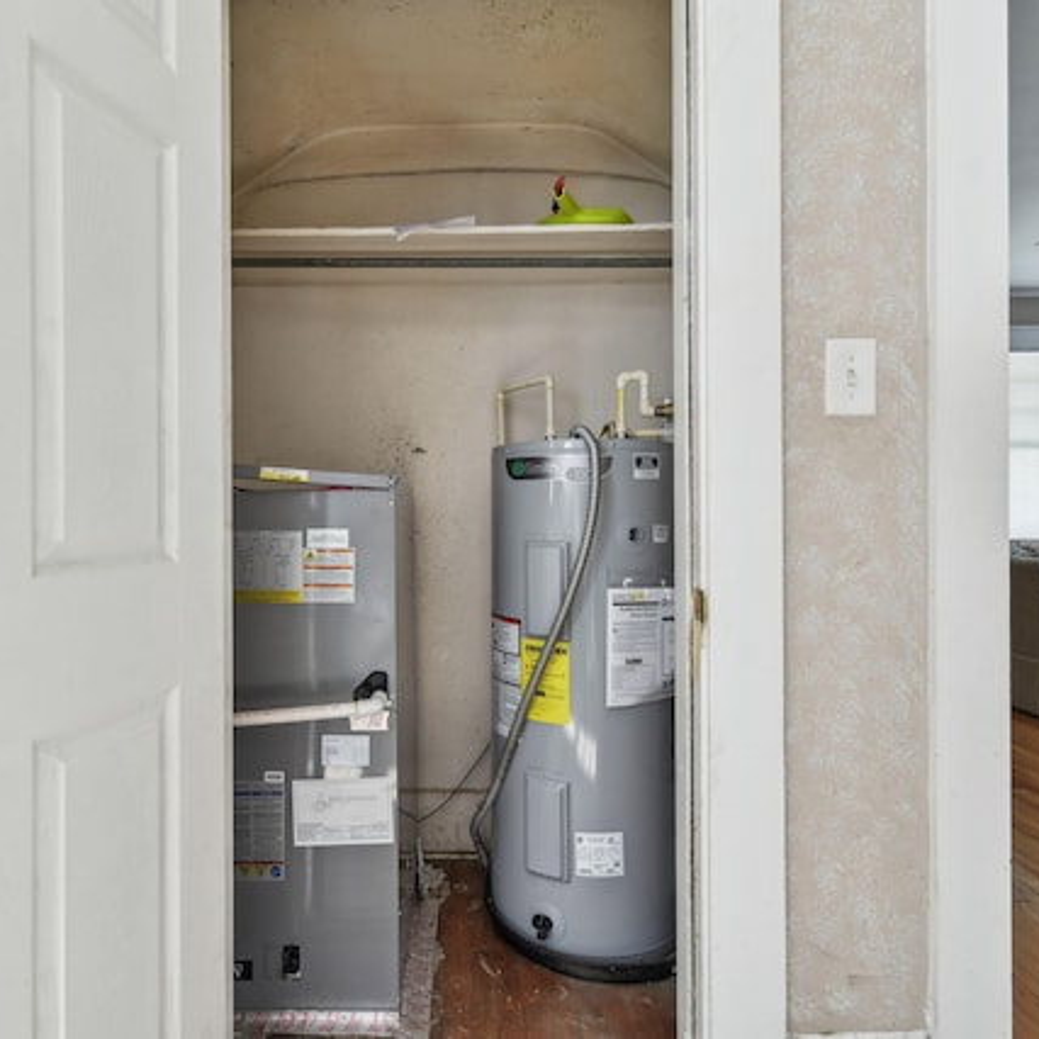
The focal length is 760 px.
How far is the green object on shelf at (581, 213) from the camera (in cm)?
196.7
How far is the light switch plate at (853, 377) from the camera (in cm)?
111.9
